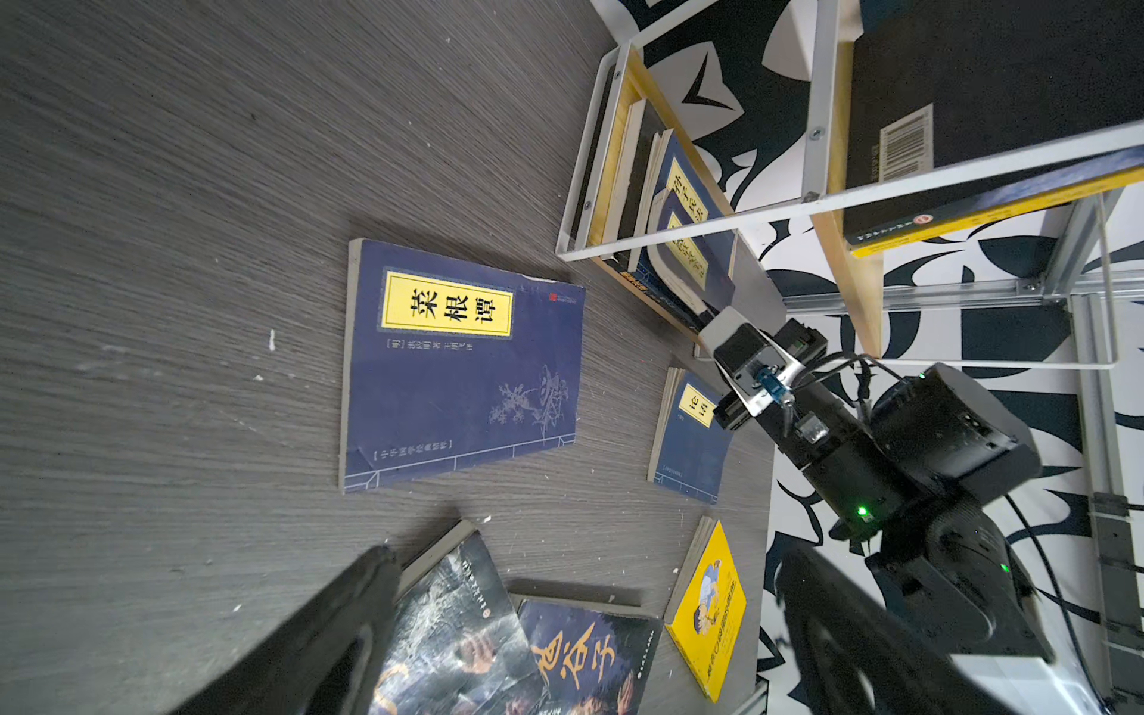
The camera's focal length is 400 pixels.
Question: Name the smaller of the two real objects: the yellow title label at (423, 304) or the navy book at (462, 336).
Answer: yellow title label

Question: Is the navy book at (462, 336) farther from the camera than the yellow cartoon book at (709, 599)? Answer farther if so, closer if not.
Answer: closer

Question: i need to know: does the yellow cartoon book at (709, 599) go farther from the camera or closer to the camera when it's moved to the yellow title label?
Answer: closer

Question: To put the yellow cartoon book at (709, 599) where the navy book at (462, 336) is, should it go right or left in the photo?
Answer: left

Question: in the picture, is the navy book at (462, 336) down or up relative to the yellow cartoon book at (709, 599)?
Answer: up

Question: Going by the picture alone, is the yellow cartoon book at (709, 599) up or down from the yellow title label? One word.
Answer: down

